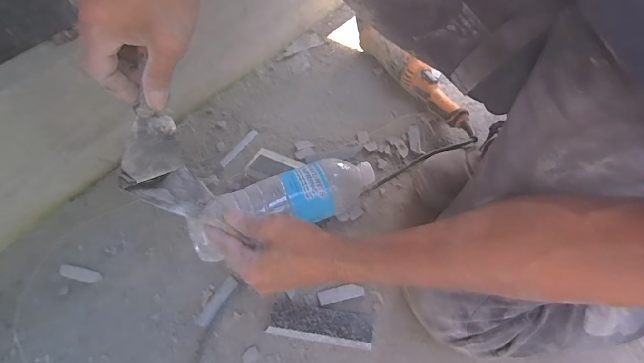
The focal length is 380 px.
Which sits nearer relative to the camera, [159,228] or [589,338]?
[589,338]

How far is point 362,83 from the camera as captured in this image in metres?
0.747

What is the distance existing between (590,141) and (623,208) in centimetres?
8.6

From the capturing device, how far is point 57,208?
554 millimetres

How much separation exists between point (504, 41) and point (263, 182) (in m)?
0.324

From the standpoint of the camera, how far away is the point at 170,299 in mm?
467

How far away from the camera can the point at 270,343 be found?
43.1cm

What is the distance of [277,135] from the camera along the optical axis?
0.654m

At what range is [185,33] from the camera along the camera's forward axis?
0.314 m

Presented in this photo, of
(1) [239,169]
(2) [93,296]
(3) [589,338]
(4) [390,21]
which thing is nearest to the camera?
(3) [589,338]

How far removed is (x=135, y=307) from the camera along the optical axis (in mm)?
461

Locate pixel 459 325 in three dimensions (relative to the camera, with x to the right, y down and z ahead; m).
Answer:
(0.133, 0.138, 0.365)

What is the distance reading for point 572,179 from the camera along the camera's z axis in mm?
339

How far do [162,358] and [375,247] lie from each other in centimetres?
27.7

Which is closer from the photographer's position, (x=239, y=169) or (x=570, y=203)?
(x=570, y=203)

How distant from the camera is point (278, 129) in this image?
66.6 cm

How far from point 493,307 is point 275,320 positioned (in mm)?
229

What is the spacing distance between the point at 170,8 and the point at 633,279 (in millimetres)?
392

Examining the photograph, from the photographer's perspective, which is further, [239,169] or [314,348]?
[239,169]

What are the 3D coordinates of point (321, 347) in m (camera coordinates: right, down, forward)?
(0.000, 0.187, 0.428)

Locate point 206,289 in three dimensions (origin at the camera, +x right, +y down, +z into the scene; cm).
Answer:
(-14.4, 13.5, 47.1)

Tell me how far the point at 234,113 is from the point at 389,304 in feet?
1.438

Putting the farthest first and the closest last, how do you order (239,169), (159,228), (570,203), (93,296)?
(239,169) > (159,228) > (93,296) > (570,203)
